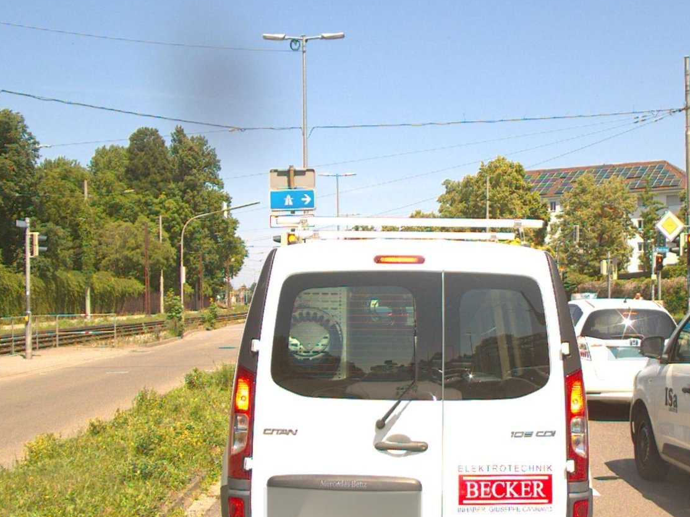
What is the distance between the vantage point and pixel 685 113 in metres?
40.2

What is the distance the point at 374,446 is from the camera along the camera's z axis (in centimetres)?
432

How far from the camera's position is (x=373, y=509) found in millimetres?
4229

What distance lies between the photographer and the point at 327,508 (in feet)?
13.9

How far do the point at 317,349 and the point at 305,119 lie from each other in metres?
24.4

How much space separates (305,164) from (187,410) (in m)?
17.7

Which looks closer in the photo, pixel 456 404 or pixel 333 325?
pixel 456 404

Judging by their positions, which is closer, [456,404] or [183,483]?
[456,404]

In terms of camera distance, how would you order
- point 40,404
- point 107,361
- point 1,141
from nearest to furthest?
point 40,404 → point 107,361 → point 1,141

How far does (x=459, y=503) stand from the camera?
14.0 ft

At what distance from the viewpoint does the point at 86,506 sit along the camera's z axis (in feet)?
20.8

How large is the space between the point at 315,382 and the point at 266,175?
73.5 ft

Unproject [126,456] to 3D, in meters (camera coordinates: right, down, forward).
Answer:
(-1.90, 1.65, 8.78)

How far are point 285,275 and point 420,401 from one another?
2.66 ft

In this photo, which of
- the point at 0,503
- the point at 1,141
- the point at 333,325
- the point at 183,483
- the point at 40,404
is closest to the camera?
the point at 333,325

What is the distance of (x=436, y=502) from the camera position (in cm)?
428

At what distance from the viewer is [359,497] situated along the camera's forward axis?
433cm

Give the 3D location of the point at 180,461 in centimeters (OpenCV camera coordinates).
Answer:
(-130, 153, 792)

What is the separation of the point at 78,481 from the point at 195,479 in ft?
2.87

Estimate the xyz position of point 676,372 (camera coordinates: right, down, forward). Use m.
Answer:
(2.62, 0.86, 7.74)

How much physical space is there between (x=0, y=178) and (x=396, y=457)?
65897 mm

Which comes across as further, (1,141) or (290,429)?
(1,141)

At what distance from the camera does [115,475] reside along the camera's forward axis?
7268 millimetres
